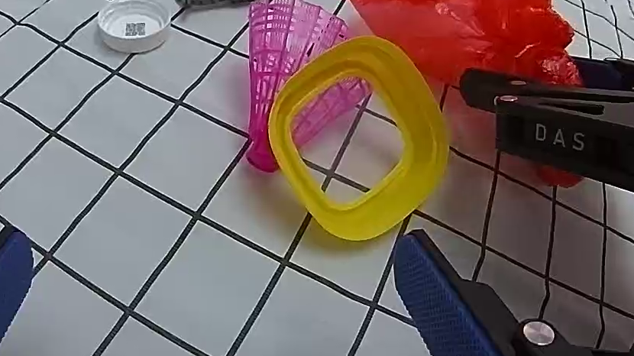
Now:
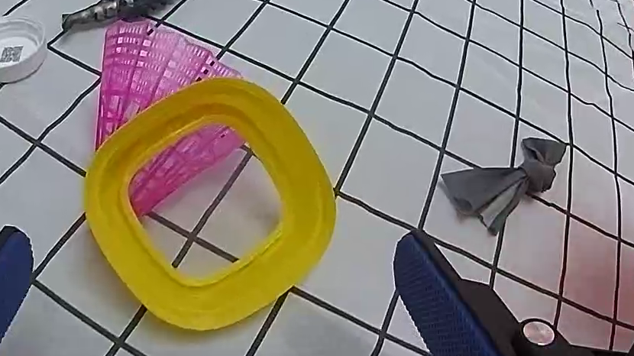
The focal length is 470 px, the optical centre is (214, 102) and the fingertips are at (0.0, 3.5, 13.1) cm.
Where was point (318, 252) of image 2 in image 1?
[433, 181]
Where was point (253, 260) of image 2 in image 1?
[382, 189]
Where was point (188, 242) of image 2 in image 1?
[328, 177]
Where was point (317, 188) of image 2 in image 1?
[432, 131]
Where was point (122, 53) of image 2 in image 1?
[274, 19]
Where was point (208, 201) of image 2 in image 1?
[339, 143]
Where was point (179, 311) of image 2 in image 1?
[339, 224]
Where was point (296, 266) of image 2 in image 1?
[417, 192]
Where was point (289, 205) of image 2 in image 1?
[409, 145]
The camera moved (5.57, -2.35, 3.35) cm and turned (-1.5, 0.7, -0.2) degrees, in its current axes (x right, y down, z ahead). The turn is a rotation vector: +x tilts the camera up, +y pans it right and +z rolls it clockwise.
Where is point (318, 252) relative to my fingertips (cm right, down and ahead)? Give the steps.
Match in image 1: (433, 181)
Lens distortion: too large to triangulate
Estimated depth ≈ 15.0 cm
Right of the camera ≈ 3.5 cm
Down from the camera ≈ 5.0 cm
From the fingertips = (right, down, depth) - fingertips = (3.5, 5.0, 15.0) - (0.0, 3.5, 13.1) = (3.5, 1.5, 1.9) cm
Between the fingers? no
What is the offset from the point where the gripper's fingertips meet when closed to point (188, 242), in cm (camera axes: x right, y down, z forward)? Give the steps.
Match in image 1: (328, 177)
Lens distortion: small
Without the rotation = (328, 177) rotated by (1.5, -0.7, 0.2) degrees = (321, 165)
Parallax in x = 321 - 188 = 133 px
Pixels from centre = 321 - 214 = 107 px
Depth = (focal length × move right - pixels from centre × move ahead) / parallax = (470 × 5.57 - 107 × 3.35) / 133 = (2617.9 - 358.45) / 133 = 2259.45 / 133 = 17.0 cm
Right of the camera = (x - centre x) × depth / focal length = (188 - 214) × 17.0 / 470 = -0.9 cm
Down from the camera = (y - centre y) × depth / focal length = (242 - 102) × 17.0 / 470 = 5.1 cm
From the fingertips = (right, down, depth) - fingertips = (-0.9, 5.1, 17.0) - (0.0, 3.5, 13.1) = (-0.9, 1.6, 3.9) cm
Between the fingers? no
